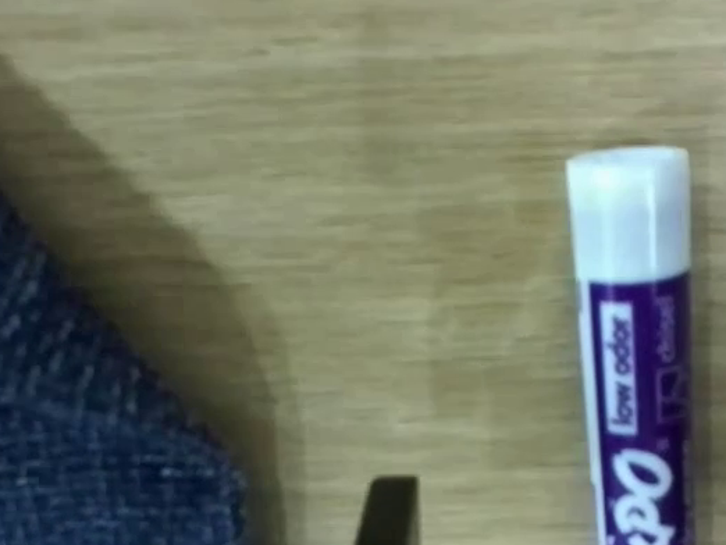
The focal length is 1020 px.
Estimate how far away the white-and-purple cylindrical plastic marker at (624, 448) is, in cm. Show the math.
Physical span ≈ 1.6 cm
Endpoints: (588, 450), (688, 446)
Span in pixels = √((688 - 588)² + (450 - 446)²) = 100 px
Distance = focal length × physical span / span in pixels = 1020 × 1.6 / 100 = 16.3 cm
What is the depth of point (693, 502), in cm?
17.1
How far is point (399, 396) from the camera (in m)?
0.175
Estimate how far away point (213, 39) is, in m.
0.154
